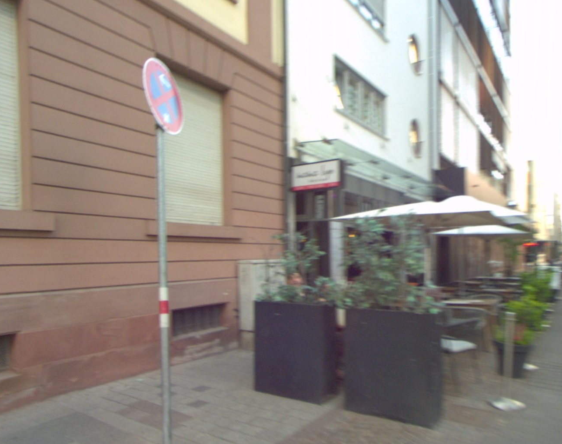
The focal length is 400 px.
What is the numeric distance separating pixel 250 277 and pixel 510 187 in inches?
1108

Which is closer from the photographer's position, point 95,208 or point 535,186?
point 95,208

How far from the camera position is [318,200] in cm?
871

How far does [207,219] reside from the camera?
6348 millimetres

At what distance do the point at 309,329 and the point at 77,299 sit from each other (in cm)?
258

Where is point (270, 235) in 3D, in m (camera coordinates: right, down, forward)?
(-0.14, 0.25, 7.06)

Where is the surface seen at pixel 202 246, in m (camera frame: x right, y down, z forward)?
(-1.07, 0.37, 5.87)

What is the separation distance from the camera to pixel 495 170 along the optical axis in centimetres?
2326

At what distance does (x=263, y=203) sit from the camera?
6.96 m

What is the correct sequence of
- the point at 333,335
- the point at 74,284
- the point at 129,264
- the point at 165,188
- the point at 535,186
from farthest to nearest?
the point at 535,186
the point at 165,188
the point at 129,264
the point at 74,284
the point at 333,335

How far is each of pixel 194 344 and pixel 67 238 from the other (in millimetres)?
2217

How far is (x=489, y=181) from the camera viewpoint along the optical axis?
2275cm

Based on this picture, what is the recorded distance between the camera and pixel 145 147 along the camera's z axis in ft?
11.1

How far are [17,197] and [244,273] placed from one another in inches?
115

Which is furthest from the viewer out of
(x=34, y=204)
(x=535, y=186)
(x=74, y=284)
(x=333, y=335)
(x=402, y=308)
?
(x=535, y=186)

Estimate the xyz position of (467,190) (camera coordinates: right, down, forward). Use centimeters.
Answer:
(669, -114, 1344)

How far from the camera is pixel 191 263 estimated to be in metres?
5.74

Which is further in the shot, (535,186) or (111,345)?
(535,186)

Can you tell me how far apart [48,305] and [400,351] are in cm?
357

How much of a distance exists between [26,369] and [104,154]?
93.8 inches

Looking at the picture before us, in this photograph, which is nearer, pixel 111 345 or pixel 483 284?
pixel 111 345

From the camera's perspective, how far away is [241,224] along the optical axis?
21.3ft

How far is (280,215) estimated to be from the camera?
7302 millimetres
